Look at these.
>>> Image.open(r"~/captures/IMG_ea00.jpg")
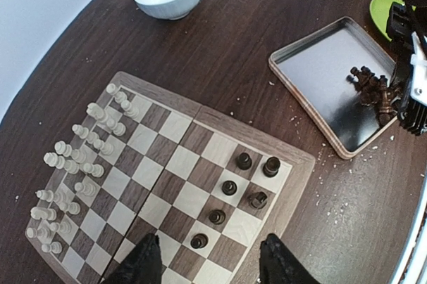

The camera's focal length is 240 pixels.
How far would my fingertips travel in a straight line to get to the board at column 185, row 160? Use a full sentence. Right now, the board at column 185, row 160 is 16.3 cm from the gripper tips.
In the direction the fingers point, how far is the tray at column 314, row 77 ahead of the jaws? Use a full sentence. Only counting the approach direction, the tray at column 314, row 77 is forward of the fingertip plane by 22.9 cm.
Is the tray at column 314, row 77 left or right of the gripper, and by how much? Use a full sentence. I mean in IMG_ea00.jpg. Laterally, the tray at column 314, row 77 lies away from the gripper tips by 13.9 cm to the right.
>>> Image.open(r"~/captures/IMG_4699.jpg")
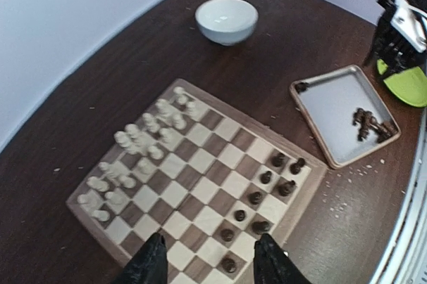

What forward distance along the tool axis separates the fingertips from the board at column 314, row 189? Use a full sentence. The axial distance from the jaws to the board at column 314, row 189 is 17.3 cm.
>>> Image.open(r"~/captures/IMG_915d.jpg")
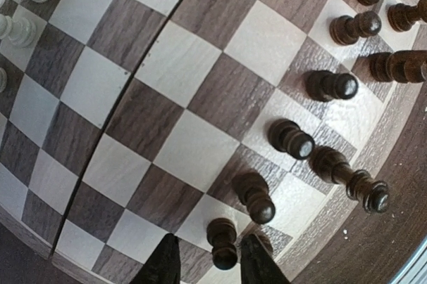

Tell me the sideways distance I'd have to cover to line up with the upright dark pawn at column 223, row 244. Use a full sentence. With respect to the gripper tips, the lateral displacement of the upright dark pawn at column 223, row 244 is 0.6 cm to the right.
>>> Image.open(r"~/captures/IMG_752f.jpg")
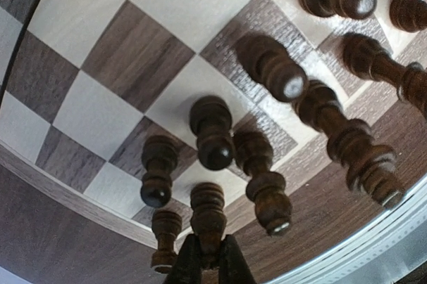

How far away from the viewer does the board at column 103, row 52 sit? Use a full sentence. Looking through the camera, the board at column 103, row 52 is about 7.4 cm away.
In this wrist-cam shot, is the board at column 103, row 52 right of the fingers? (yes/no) no
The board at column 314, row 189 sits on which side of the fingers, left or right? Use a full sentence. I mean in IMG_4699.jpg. To line up with the board at column 314, row 189, the gripper must shift right.
